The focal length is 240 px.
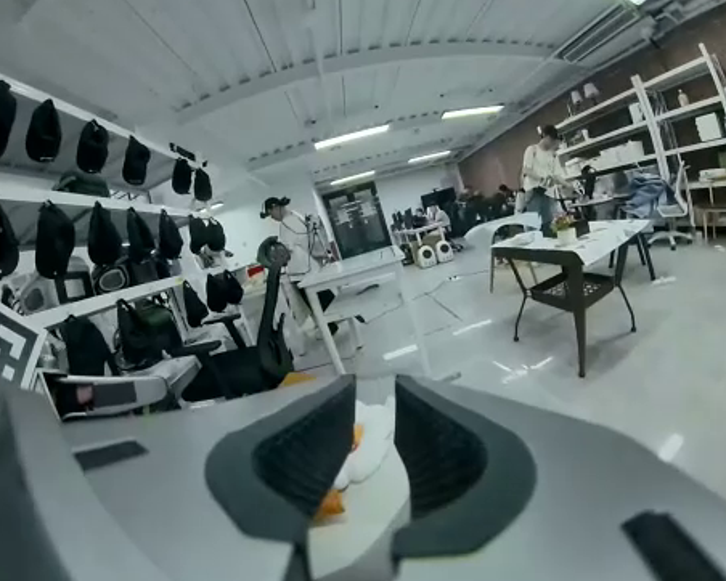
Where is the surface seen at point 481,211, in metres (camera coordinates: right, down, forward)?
(2.582, -1.694, 4.752)

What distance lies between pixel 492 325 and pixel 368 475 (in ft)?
5.05

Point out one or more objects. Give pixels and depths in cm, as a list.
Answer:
- egg pillow [365, 445]: 76.2 cm

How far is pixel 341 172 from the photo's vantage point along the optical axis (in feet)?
15.36

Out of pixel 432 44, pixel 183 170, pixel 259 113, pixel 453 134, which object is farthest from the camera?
pixel 453 134

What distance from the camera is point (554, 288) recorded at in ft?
4.19

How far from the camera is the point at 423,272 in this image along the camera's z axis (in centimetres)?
422.8

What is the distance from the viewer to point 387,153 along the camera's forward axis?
4.56m

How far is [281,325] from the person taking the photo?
4.491ft

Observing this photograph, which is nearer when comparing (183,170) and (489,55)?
(183,170)

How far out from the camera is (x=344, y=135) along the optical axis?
10.574 ft

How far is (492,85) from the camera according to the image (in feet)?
9.56

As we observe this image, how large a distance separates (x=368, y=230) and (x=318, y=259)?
109.55 inches

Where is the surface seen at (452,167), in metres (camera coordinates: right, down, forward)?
(2.003, -2.726, 4.785)

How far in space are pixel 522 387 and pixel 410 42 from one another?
3256 mm

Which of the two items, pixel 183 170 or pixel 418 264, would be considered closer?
pixel 183 170

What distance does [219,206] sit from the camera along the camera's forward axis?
4609 millimetres

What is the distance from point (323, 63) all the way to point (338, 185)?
289.6 cm
